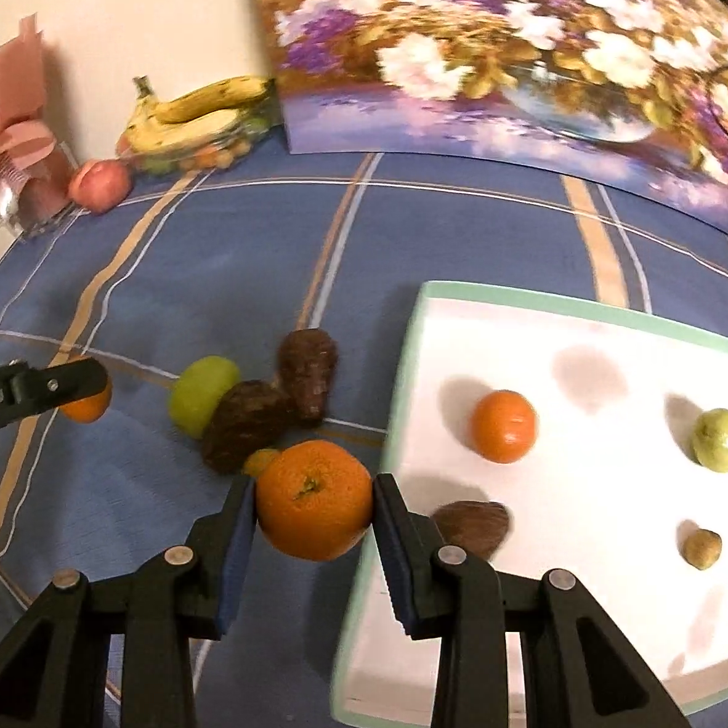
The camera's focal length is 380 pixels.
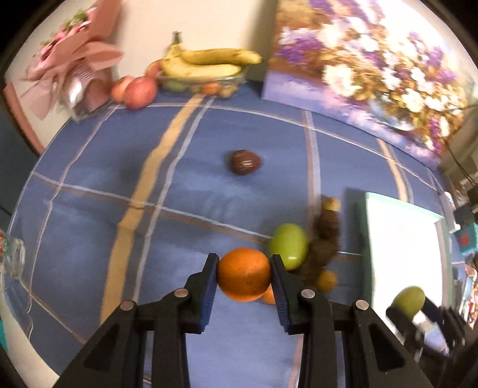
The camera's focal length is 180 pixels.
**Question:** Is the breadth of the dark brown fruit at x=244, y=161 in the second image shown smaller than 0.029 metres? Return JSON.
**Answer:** {"result": false}

